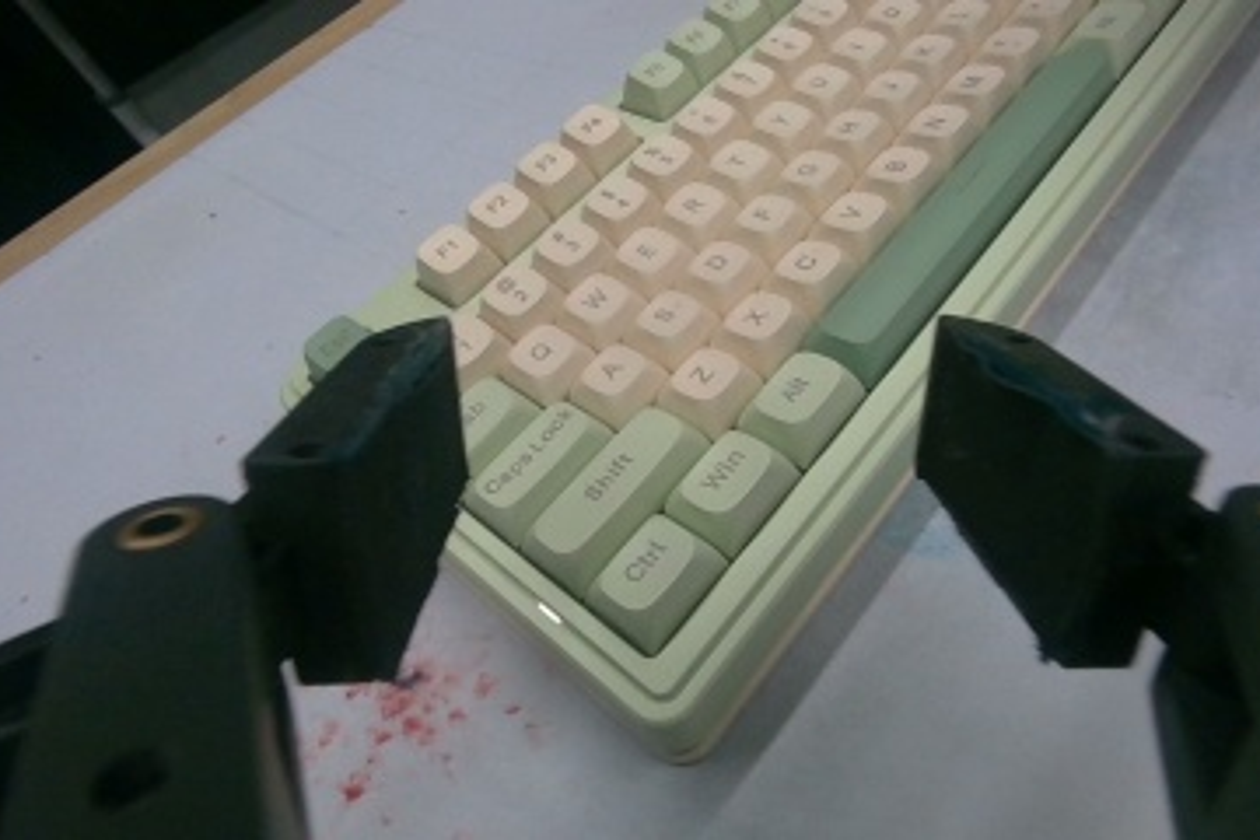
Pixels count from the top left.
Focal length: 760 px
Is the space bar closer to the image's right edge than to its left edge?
yes
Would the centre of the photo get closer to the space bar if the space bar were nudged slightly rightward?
no
